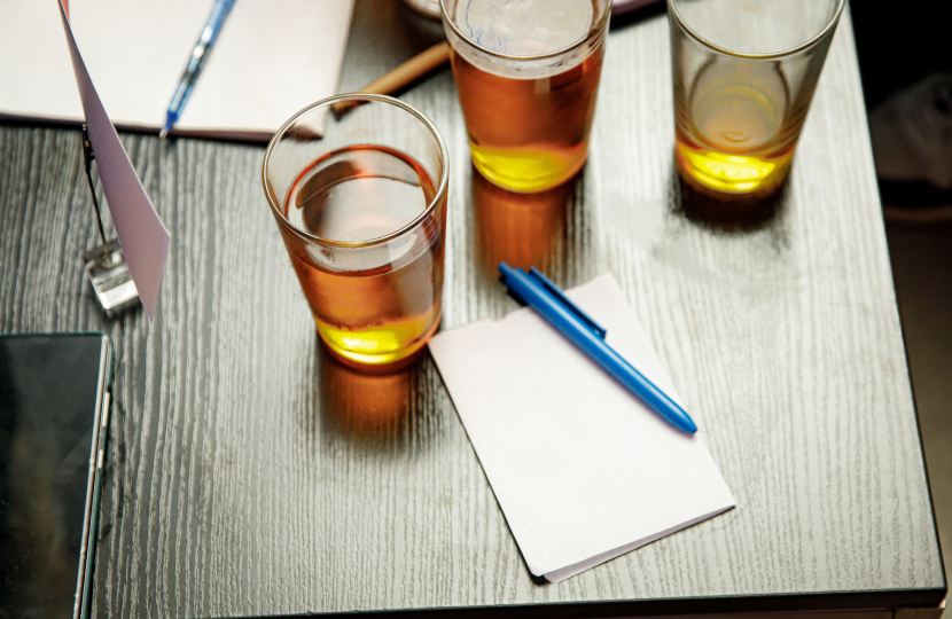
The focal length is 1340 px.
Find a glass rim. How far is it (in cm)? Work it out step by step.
Location: (376, 240)
Endpoints: (264, 189), (447, 155)
Span in the image = √((447 - 264)² + (189 - 155)²) = 186 px
Real span ≈ 8.6 cm
Depth = focal length · real span / span in the image = 1340 · 8.6 / 186 = 62.0 cm
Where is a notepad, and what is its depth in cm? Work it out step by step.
Location: (577, 437)
Endpoints: (481, 322), (660, 538)
Span in the image = √((660 - 481)² + (538 - 322)²) = 281 px
Real span ≈ 13.7 cm
Depth = focal length · real span / span in the image = 1340 · 13.7 / 281 = 65.3 cm
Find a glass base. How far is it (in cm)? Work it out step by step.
Location: (373, 347)
Endpoints: (324, 343), (421, 350)
Span in the image = √((421 - 324)² + (350 - 343)²) = 97 px
Real span ≈ 4.9 cm
Depth = focal length · real span / span in the image = 1340 · 4.9 / 97 = 67.7 cm
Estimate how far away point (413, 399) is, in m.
0.68
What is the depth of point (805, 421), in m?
0.66
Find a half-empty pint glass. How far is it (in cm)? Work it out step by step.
Location: (363, 222)
Endpoints: (342, 96), (388, 365)
Span in the image = √((388 - 342)² + (365 - 96)²) = 273 px
Real span ≈ 13.3 cm
Depth = focal length · real span / span in the image = 1340 · 13.3 / 273 = 65.3 cm
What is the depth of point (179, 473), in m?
0.66
